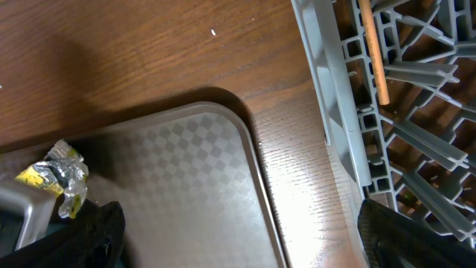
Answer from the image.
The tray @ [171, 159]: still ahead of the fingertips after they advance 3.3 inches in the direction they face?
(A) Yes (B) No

(A)

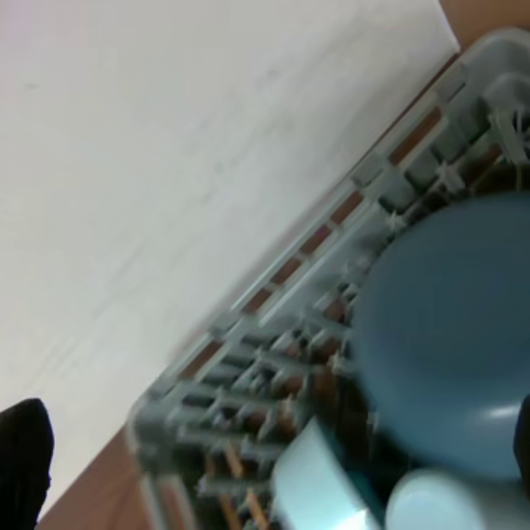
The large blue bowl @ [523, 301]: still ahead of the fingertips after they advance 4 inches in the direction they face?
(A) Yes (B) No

(A)

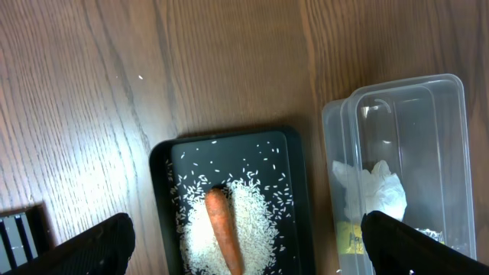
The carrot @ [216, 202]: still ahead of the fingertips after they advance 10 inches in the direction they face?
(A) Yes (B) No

(B)

